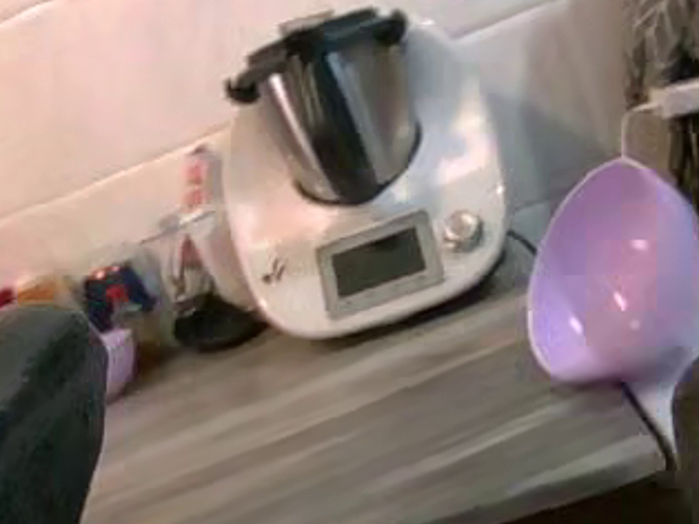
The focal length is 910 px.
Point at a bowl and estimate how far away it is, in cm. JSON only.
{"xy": [620, 265], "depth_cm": 56.9}
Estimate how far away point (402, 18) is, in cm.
87.9
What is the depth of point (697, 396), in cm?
10.1
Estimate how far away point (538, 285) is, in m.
0.606
